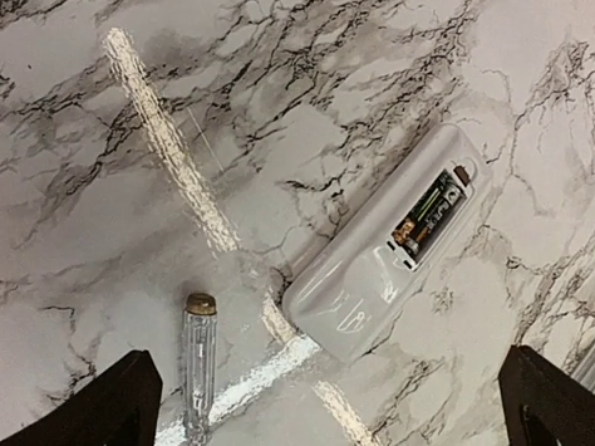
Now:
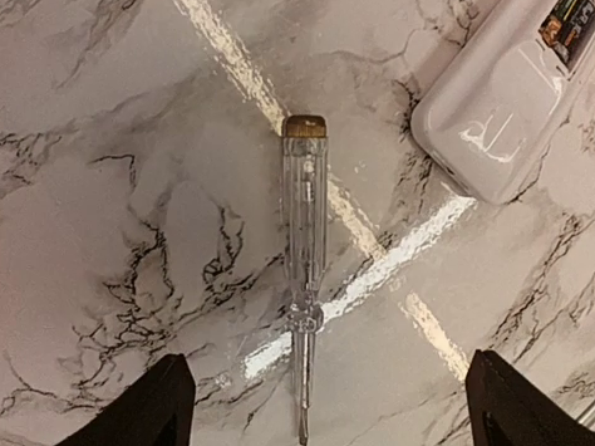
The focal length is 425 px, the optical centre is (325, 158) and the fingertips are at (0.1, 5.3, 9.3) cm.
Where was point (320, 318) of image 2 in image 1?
[209, 434]
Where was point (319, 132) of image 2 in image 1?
[210, 311]
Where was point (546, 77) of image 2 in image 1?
[393, 272]
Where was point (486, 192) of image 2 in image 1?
[337, 354]
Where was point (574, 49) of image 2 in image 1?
[424, 243]
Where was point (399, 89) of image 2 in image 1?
[275, 274]
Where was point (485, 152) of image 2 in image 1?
[336, 328]
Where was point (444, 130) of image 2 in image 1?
[304, 313]
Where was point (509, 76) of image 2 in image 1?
[359, 274]
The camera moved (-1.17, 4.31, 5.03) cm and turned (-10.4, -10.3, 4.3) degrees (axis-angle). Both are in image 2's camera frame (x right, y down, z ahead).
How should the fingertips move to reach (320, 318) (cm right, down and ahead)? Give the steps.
Match in image 1: (209, 434)
Lens distortion: too large to triangulate
Estimated depth ≈ 14.9 cm
Right of the camera ≈ -0.2 cm
Down from the camera ≈ 5.9 cm
From the fingertips = (right, down, depth) − fingertips = (-0.2, 5.9, 14.9) − (0.1, 5.3, 9.3) = (-0.3, 0.6, 5.6) cm
If I closed now, would that point be between the fingertips? no
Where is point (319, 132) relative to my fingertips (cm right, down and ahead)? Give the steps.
Match in image 1: (210, 311)
Lens distortion: too large to triangulate
Estimated depth ≈ 13.4 cm
Right of the camera = (x − centre x) × depth / focal length = (319 − 325) × 13.4 / 425 = -0.2 cm
Down from the camera = (y − centre y) × depth / focal length = (132 − 158) × 13.4 / 425 = -0.8 cm
From the fingertips = (right, down, depth) − fingertips = (-0.2, -0.8, 13.4) − (0.1, 5.3, 9.3) = (-0.3, -6.1, 4.1) cm
If I closed now, would that point be between the fingertips? no
